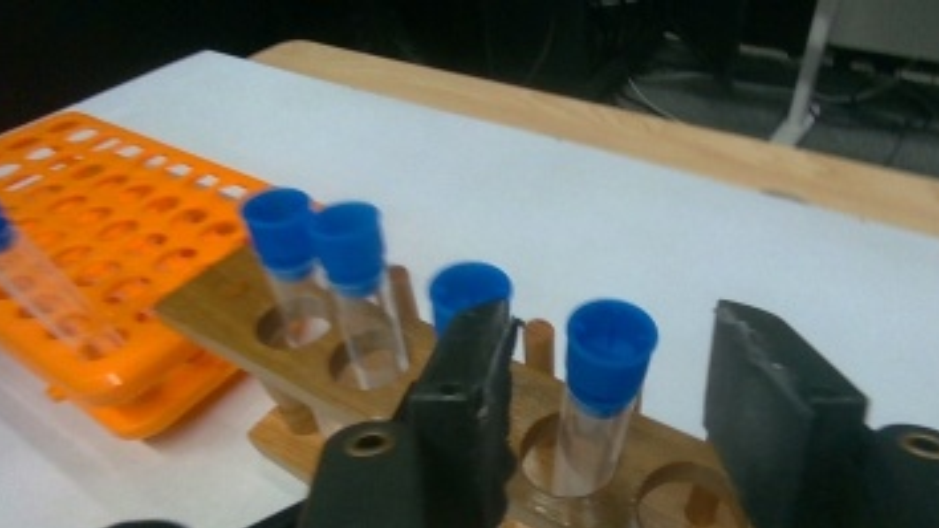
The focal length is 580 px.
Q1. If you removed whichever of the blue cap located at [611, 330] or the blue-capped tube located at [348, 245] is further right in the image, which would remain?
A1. The blue-capped tube

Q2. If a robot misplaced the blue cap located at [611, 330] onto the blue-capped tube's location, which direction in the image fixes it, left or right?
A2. Right

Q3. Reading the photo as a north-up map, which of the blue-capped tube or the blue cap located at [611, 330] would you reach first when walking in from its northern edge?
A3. The blue-capped tube

